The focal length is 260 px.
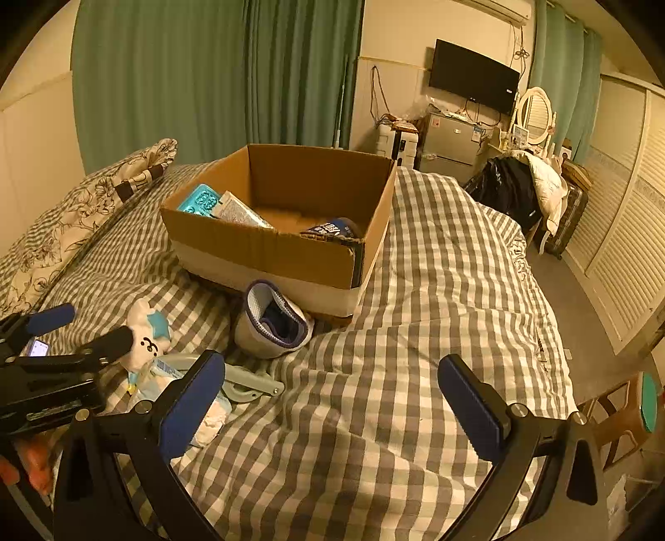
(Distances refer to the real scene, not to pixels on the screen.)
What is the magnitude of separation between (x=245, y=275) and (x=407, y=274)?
0.177 meters

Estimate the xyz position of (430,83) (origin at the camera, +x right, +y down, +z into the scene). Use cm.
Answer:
(73.5, -146.6, 139.7)

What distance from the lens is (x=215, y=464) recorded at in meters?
0.136

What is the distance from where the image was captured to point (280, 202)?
380 millimetres

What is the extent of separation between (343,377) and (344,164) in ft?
0.841

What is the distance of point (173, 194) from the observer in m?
0.228

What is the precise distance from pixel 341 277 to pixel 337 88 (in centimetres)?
209.4

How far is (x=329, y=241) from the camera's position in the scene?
0.177 m

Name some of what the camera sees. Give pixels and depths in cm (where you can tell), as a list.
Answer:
- white plush toy (148, 337): 16.5 cm
- fridge (451, 142): 141.3 cm
- tissue pack (166, 375): 14.2 cm
- teal packet (198, 203): 25.4 cm
- blue can (333, 229)
- rolled grey sock (270, 325): 18.9 cm

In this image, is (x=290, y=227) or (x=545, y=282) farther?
(x=545, y=282)

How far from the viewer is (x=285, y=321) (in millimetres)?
192

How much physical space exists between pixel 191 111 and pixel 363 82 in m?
1.272

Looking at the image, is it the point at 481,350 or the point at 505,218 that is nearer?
the point at 481,350

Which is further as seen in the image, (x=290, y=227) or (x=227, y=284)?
(x=290, y=227)

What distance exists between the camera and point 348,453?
0.128 meters

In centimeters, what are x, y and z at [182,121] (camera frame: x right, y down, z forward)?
(-85.9, -90.5, 107.4)

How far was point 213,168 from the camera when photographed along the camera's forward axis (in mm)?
276

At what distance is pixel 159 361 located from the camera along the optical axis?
5.87 inches
